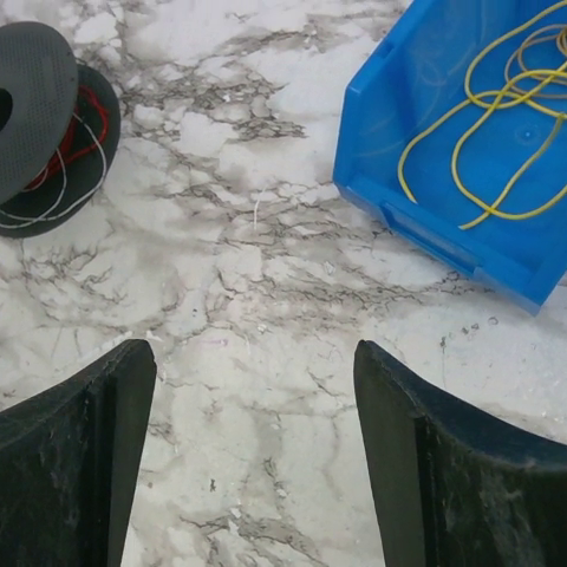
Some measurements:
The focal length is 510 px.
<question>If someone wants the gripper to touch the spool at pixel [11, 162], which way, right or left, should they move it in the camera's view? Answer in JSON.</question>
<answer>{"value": "left"}</answer>
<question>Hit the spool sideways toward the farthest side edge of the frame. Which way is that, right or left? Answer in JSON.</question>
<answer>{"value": "right"}</answer>
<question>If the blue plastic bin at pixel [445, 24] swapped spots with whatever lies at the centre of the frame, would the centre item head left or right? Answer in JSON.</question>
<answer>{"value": "right"}</answer>
